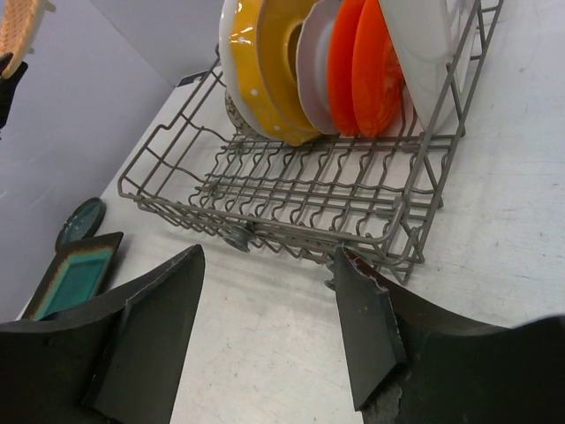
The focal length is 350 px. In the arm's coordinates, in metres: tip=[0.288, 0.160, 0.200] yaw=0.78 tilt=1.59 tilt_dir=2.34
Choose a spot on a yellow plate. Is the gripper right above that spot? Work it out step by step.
Yellow plate: at (253, 93)
Spot straight below the gripper: (397, 369)
Error right in the image ≈ -0.055 m
Error up in the image ≈ 0.244 m
Image right, in the arm's axes = (cos(yaw), sin(yaw)) = (cos(0.78), sin(0.78)) = (0.711, 0.703)
Image up, in the arm's axes = (-sin(yaw), cos(yaw)) = (-0.703, 0.711)
Move = error right × image right + error up × image up = -0.055 × (0.711, 0.703) + 0.244 × (-0.703, 0.711) = (-0.211, 0.135) m
New position = tip + move = (0.288, 0.160) + (-0.211, 0.135) = (0.077, 0.295) m
Length of the move = √((-0.211)² + 0.135²) = 0.250 m
Lined up (within 0.02 m)? 0.250 ≥ 0.02, so no
